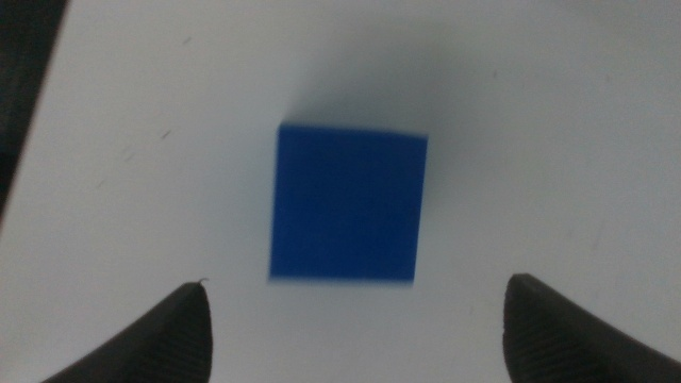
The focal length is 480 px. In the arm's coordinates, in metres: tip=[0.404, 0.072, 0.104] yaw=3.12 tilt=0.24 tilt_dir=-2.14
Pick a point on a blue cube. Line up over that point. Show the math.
Blue cube: at (348, 204)
Spot straight below the gripper: (339, 258)
Gap right in the picture ≈ 0.004 m
Gap up in the picture ≈ 0.018 m
Picture right, in the arm's axes = (cos(yaw), sin(yaw)) = (cos(3.12), sin(3.12)) = (-1.000, 0.022)
Picture up, in the arm's axes = (-sin(yaw), cos(yaw)) = (-0.022, -1.000)
Move = gap right × picture right + gap up × picture up = 0.004 × (-1.000, 0.022) + 0.018 × (-0.022, -1.000) = (-0.004, -0.018) m
Goal = tip + move = (0.404, 0.072) + (-0.004, -0.018) = (0.400, 0.054) m
Length of the move = √((-0.004)² + (-0.018)²) = 0.018 m
Lined up before moving (within 0.02 m)? 0.018 < 0.02, so yes
